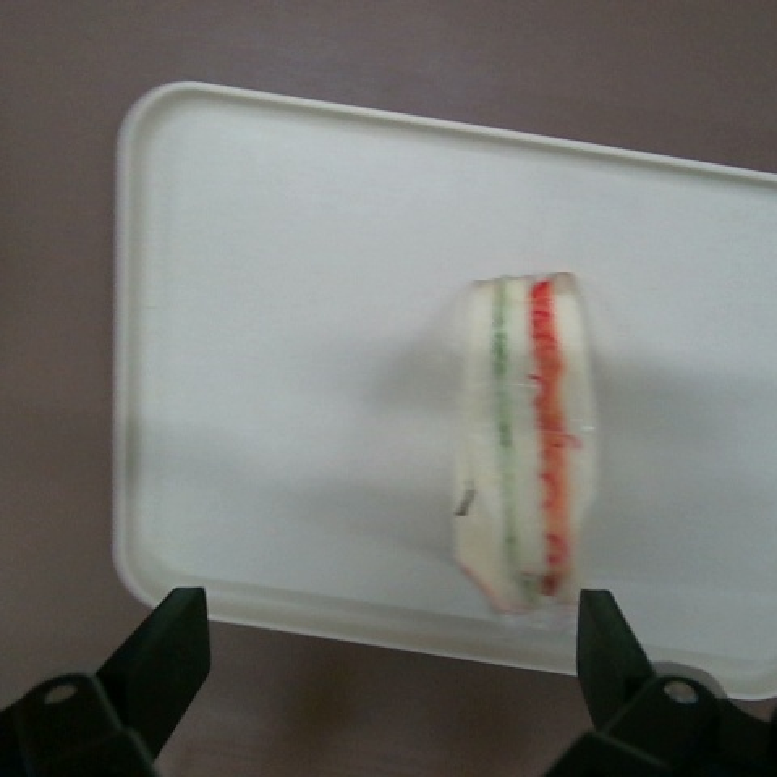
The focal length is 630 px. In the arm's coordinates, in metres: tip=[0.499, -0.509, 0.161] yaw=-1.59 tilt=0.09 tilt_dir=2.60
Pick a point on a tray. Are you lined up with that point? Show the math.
Tray: pixel (279, 324)
Spot straight below the gripper: (432, 426)
Offset right in the picture: about -0.074 m
Offset up in the picture: about 0.052 m
Picture right, in the arm's axes = (cos(yaw), sin(yaw)) = (cos(-1.59), sin(-1.59)) = (-0.019, -1.000)
Picture up, in the arm's axes = (-sin(yaw), cos(yaw)) = (1.000, -0.019)
Move = offset right * picture right + offset up * picture up = -0.074 * (-0.019, -1.000) + 0.052 * (1.000, -0.019) = (0.053, 0.073) m
New position = tip + move = (0.499, -0.509) + (0.053, 0.073) = (0.552, -0.436) m
Distance to move = sqrt(0.053^2 + 0.073^2) = 0.090 m
Lined up (within 0.02 m)? 0.090 >= 0.02, so no
